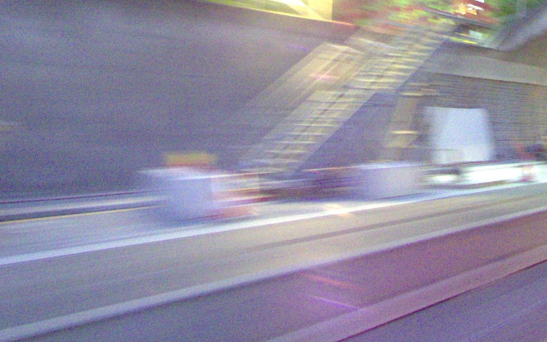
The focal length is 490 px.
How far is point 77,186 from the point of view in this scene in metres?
9.34

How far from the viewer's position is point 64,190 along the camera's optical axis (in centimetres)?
914

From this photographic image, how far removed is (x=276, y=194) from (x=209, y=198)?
2.39m

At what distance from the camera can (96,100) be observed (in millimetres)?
9655

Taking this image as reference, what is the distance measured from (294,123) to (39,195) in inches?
199

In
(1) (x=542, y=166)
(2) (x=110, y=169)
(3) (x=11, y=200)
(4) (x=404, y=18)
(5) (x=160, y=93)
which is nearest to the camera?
(3) (x=11, y=200)

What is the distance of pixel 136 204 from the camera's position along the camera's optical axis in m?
8.67

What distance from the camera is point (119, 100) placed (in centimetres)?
990

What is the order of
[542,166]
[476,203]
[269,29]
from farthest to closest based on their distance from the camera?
[542,166]
[269,29]
[476,203]

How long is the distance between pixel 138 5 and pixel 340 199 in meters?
5.35

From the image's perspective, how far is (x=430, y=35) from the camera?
1267 centimetres

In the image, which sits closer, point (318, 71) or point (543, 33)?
point (318, 71)

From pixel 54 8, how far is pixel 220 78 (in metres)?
3.67

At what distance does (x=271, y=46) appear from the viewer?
11711 millimetres

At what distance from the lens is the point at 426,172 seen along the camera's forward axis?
38.6 feet

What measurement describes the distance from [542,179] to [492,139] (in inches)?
218

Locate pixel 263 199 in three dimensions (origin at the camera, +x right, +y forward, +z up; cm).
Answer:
(-16, 920, -49)

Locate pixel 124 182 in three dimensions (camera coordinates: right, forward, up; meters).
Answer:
(-2.88, 9.83, -0.21)

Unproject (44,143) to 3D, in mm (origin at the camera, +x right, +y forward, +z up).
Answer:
(-4097, 9131, 501)

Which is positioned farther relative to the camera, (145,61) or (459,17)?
(459,17)

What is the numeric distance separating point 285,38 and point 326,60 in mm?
1610

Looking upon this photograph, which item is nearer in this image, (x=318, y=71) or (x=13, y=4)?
(x=13, y=4)

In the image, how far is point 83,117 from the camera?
9.52 meters
